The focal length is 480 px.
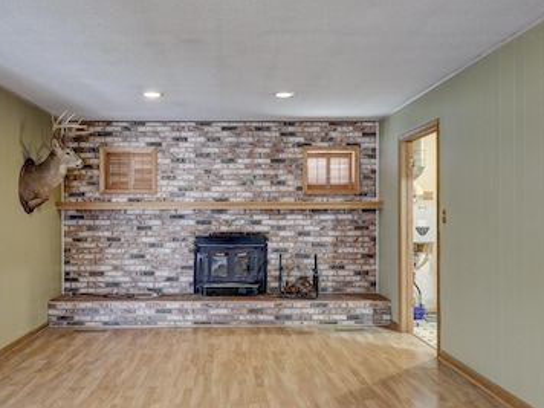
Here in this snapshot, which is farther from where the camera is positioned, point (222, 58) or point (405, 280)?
point (405, 280)

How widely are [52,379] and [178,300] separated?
83.4 inches

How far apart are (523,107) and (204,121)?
380 centimetres

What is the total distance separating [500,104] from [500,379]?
1.95m

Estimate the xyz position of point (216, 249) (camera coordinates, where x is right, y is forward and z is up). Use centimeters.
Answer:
(-71, 595, -58)

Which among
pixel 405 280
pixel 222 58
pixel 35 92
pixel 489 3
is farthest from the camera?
pixel 405 280

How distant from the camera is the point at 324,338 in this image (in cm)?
515

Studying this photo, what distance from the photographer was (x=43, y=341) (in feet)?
15.7

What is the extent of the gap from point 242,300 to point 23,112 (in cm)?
319

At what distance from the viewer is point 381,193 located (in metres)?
6.25

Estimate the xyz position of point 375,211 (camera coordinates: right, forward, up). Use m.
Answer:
(1.32, 6.37, -0.11)

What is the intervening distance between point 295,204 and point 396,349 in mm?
2115

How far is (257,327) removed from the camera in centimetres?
560

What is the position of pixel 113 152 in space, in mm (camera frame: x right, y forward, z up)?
(-2054, 6087, 668)

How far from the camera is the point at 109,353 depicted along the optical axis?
4.42m

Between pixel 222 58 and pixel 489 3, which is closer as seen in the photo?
pixel 489 3

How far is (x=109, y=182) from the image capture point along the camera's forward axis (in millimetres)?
6083

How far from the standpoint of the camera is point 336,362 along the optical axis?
428cm

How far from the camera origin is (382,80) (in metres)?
4.37

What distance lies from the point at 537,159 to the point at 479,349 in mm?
1528

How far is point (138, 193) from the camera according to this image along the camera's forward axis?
6.06 meters

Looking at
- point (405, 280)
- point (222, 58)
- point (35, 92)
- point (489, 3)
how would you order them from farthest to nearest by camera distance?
point (405, 280), point (35, 92), point (222, 58), point (489, 3)
